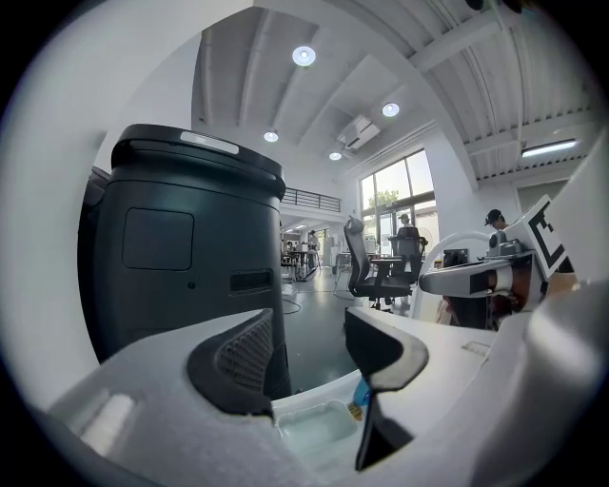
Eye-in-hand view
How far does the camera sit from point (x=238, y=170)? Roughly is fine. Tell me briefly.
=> Close to 0.3 m.
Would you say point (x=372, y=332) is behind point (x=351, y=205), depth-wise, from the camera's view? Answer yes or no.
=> no
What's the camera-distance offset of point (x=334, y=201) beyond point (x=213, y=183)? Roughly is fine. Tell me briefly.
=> About 6.4 m further away.
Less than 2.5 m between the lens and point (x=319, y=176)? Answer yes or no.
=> no
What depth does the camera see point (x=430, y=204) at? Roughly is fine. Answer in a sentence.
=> It's about 3.4 m away.
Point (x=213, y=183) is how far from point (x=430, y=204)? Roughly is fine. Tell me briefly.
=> Best guess: 5.1 m.
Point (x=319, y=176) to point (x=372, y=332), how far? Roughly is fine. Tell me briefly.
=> Around 6.7 m.
